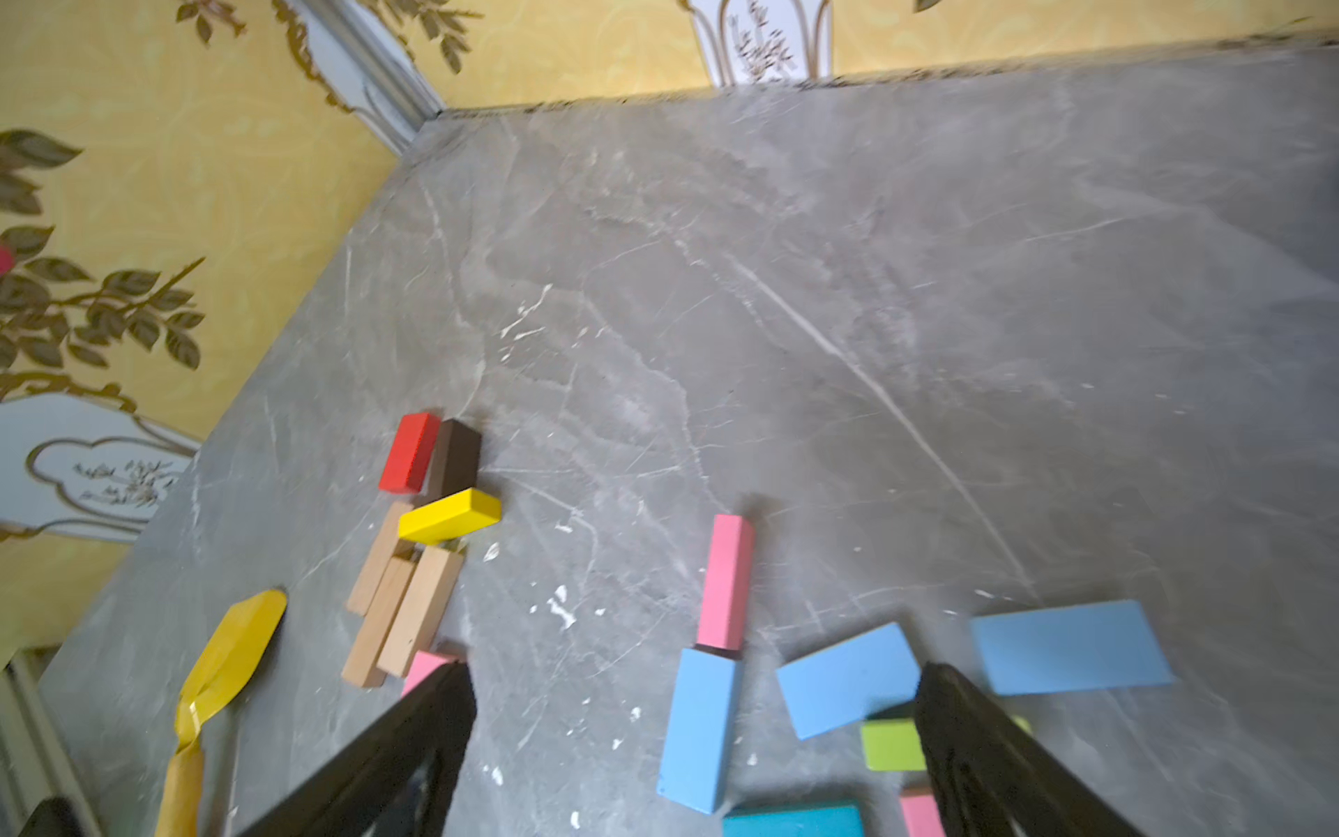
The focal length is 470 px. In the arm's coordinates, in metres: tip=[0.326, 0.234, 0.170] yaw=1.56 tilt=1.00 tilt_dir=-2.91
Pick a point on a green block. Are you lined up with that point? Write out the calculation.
Green block: at (890, 739)
Going straight down, the gripper lands at: (797, 693)
Gap right in the image: about 0.037 m
Gap up in the image: about -0.015 m
Image right, in the arm's axes = (cos(yaw), sin(yaw)) = (cos(1.56), sin(1.56)) = (0.011, 1.000)
Image up, in the arm's axes = (-sin(yaw), cos(yaw)) = (-1.000, 0.011)
Move = gap right * image right + gap up * image up = 0.037 * (0.011, 1.000) + (-0.015) * (-1.000, 0.011) = (0.015, 0.037) m
Goal = tip + move = (0.326, 0.234) + (0.015, 0.037) = (0.341, 0.271) m
Length of the move = sqrt(0.015^2 + 0.037^2) = 0.040 m
Lined up (within 0.02 m)? 0.040 >= 0.02, so no
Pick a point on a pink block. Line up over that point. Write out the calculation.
Pink block: at (732, 536)
Going straight down, the gripper lands at: (797, 693)
Gap right in the image: about -0.024 m
Gap up in the image: about 0.068 m
Image right, in the arm's axes = (cos(yaw), sin(yaw)) = (cos(1.56), sin(1.56)) = (0.011, 1.000)
Image up, in the arm's axes = (-sin(yaw), cos(yaw)) = (-1.000, 0.011)
Move = gap right * image right + gap up * image up = -0.024 * (0.011, 1.000) + 0.068 * (-1.000, 0.011) = (-0.068, -0.023) m
Goal = tip + move = (0.326, 0.234) + (-0.068, -0.023) = (0.258, 0.211) m
Length of the move = sqrt((-0.068)^2 + (-0.023)^2) = 0.072 m
Already lined up (within 0.02 m)? 0.072 >= 0.02, so no
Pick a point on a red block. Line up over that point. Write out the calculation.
Red block: at (415, 437)
Going straight down, the gripper lands at: (797, 693)
Gap right in the image: about -0.283 m
Gap up in the image: about 0.165 m
Image right, in the arm's axes = (cos(yaw), sin(yaw)) = (cos(1.56), sin(1.56)) = (0.011, 1.000)
Image up, in the arm's axes = (-sin(yaw), cos(yaw)) = (-1.000, 0.011)
Move = gap right * image right + gap up * image up = -0.283 * (0.011, 1.000) + 0.165 * (-1.000, 0.011) = (-0.168, -0.281) m
Goal = tip + move = (0.326, 0.234) + (-0.168, -0.281) = (0.158, -0.047) m
Length of the move = sqrt((-0.168)^2 + (-0.281)^2) = 0.327 m
Already lined up (within 0.02 m)? 0.327 >= 0.02, so no
